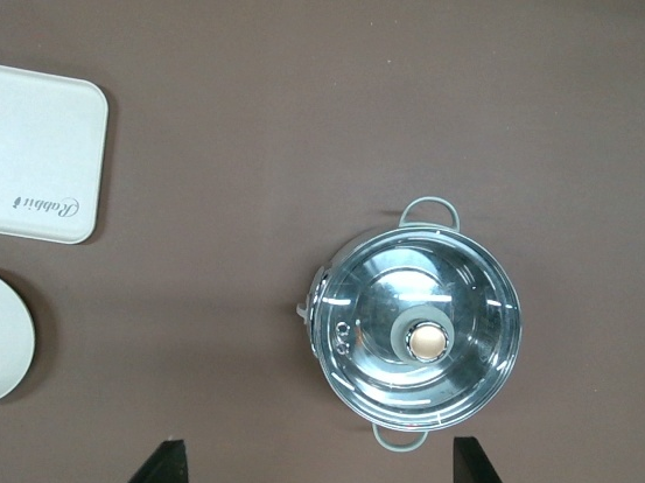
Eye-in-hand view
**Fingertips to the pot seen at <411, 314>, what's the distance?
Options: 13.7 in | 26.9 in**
13.7 in

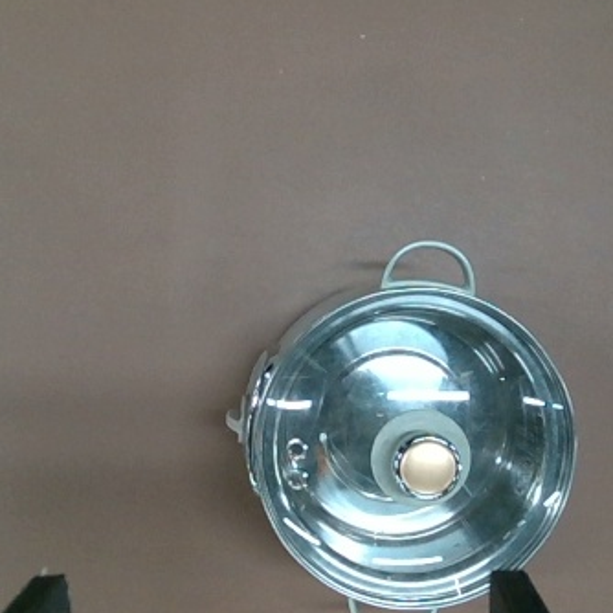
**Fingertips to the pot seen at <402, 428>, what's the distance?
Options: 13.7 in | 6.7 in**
13.7 in

